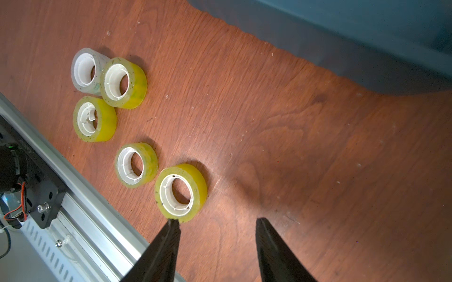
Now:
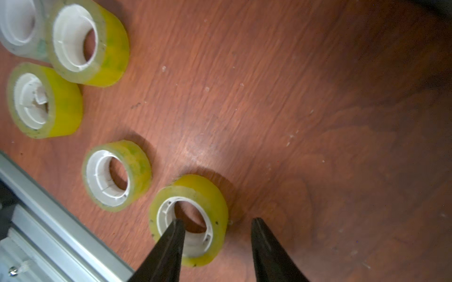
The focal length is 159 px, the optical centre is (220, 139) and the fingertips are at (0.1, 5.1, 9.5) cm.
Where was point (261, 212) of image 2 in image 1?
[228, 187]
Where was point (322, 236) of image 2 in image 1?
[267, 202]
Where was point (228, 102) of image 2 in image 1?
[205, 115]
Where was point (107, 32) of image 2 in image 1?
[135, 77]
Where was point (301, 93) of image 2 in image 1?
[247, 108]
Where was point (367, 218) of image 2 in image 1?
[293, 187]
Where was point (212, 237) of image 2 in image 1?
[193, 200]
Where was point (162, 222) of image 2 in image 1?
[163, 194]
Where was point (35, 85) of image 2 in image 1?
[90, 109]
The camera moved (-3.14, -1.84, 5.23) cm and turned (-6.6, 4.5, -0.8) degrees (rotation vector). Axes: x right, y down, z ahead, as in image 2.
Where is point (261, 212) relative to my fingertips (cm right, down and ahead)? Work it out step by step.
In image 1: (228, 187)
Lens distortion: small
Corrected for the turn = (228, 187) rotated by (6.6, -4.5, 0.8) degrees = (215, 168)
Disparity in x = 215 − 261 = -46 px
Pixels from centre = 215 − 220 = -5 px
Depth = (focal length × move right − pixels from centre × move ahead) / disparity = (159 × (-3.14) − (-5) × 5.23) / (-46) = (-499.26 − (-26.15)) / (-46) = -473.11 / (-46) = 10.3 cm
Right of the camera ≈ 2.7 cm
Down from the camera ≈ 4.4 cm
Offset = (right, down, depth) − fingertips = (2.7, 4.4, 10.3) − (0.1, 5.1, 9.5) = (2.6, -0.7, 0.8) cm
If I closed now, would that point be between the fingertips? maybe
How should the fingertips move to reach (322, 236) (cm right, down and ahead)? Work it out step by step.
In image 1: (267, 202)
Lens distortion: small
Corrected for the turn = (267, 202) rotated by (6.6, -4.5, 0.8) degrees = (252, 181)
Disparity in x = 252 − 322 = -70 px
Pixels from centre = 252 − 220 = 32 px
Depth = (focal length × move right − pixels from centre × move ahead) / disparity = (159 × (-3.14) − 32 × 5.23) / (-70) = (-499.26 − 167.36) / (-70) = -666.62 / (-70) = 9.5 cm
Right of the camera ≈ 6.1 cm
Down from the camera ≈ 5.5 cm
Offset = (right, down, depth) − fingertips = (6.1, 5.5, 9.5) − (0.1, 5.1, 9.5) = (6.0, 0.4, 0.0) cm
If I closed now, would that point be between the fingertips? no
